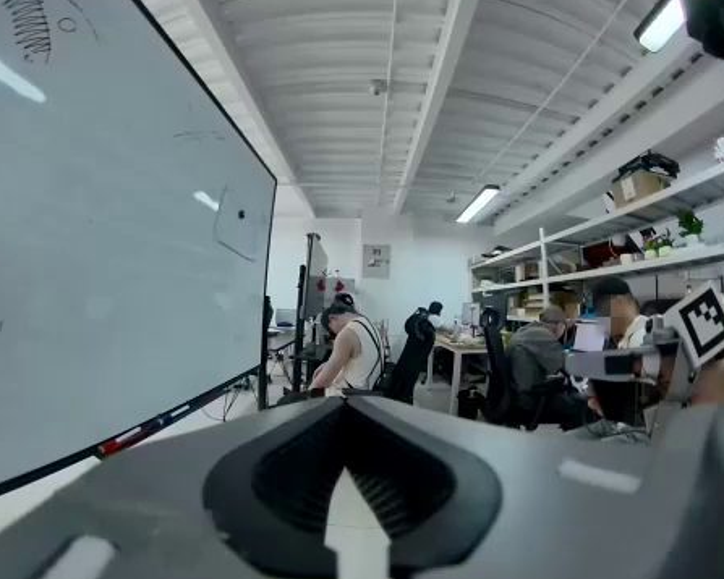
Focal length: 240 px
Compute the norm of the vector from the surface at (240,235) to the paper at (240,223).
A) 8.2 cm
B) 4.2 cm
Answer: B
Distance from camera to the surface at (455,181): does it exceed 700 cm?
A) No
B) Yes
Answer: A
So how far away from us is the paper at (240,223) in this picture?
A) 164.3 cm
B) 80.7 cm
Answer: B
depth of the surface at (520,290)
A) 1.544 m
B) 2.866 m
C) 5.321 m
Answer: B
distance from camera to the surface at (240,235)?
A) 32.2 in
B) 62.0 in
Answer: A
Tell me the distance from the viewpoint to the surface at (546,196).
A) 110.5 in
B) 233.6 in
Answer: A
